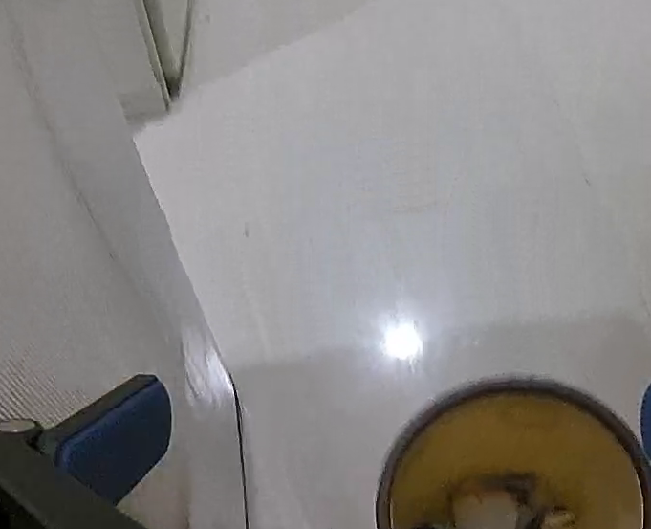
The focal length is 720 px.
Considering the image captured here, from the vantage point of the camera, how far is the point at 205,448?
61.3 centimetres

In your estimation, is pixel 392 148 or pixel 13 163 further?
pixel 392 148

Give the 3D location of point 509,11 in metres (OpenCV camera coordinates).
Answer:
(0.369, -0.517, 1.363)

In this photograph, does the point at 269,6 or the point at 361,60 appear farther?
the point at 269,6

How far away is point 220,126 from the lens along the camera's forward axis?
1223 mm

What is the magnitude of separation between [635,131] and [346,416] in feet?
2.324

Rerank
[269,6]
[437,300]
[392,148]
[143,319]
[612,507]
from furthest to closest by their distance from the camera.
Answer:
[269,6]
[392,148]
[437,300]
[612,507]
[143,319]

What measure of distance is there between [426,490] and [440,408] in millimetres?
160

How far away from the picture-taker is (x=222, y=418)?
75.4 cm

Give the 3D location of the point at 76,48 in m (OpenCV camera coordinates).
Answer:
(-0.154, -0.128, 0.405)

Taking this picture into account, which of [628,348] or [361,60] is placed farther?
[361,60]

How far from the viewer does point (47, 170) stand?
33.7 cm

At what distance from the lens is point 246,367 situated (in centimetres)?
95.8

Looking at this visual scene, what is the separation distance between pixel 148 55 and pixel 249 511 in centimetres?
75.2

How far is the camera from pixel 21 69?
1.016ft

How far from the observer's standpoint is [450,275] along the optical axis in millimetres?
1012

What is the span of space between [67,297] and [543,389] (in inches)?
17.57

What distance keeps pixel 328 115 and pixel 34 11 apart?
91.2cm

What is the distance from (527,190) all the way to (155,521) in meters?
0.839

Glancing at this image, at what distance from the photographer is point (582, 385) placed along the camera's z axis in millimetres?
896

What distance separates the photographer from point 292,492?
854 mm

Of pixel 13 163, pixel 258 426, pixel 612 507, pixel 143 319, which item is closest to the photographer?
pixel 13 163

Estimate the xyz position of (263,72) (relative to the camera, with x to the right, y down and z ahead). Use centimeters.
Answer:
(-12.0, -35.5, 129.8)
